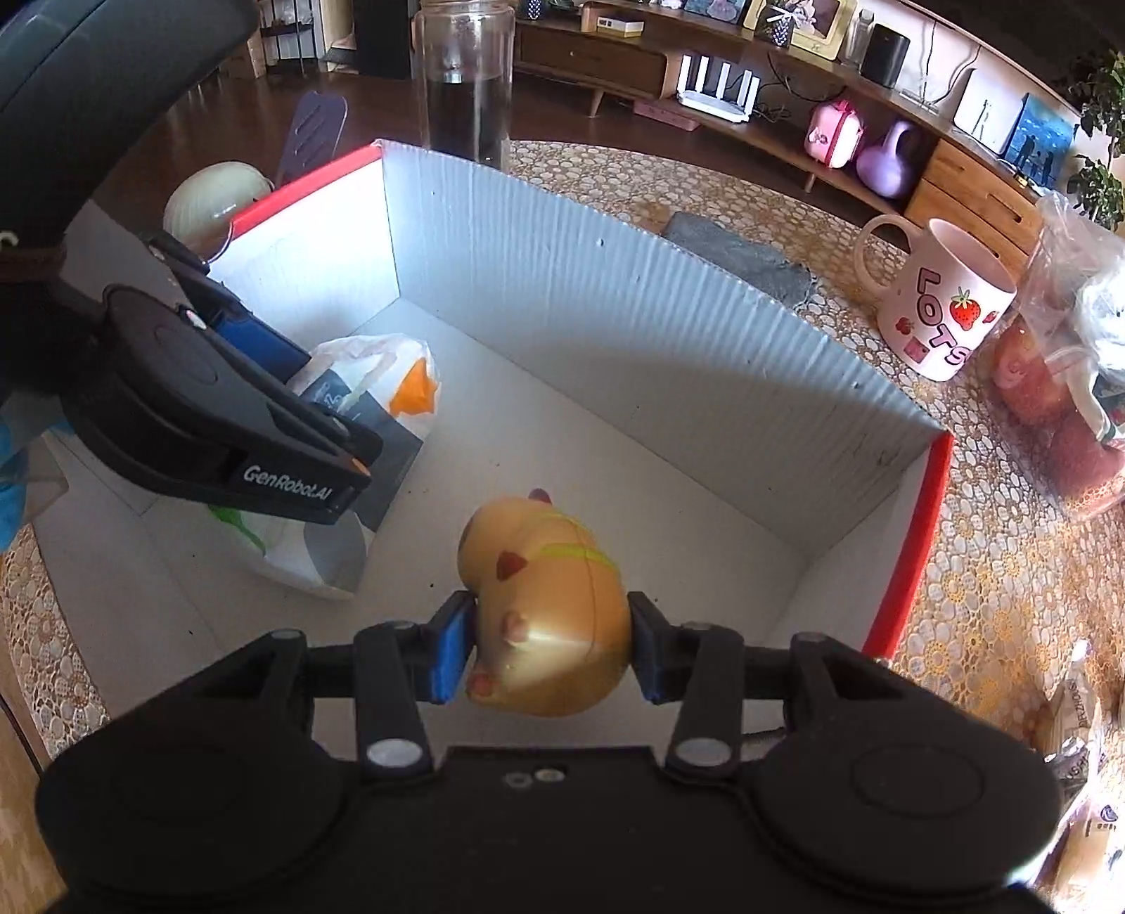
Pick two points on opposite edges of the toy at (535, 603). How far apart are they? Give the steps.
Physical span: about 3.5 cm
Edge pixels: (478, 608), (624, 597)
Apparent span = sqrt((624 - 478)^2 + (608 - 597)^2) = 146 px
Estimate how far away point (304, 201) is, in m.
0.193
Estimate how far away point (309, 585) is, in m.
0.180
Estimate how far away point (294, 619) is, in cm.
19.4
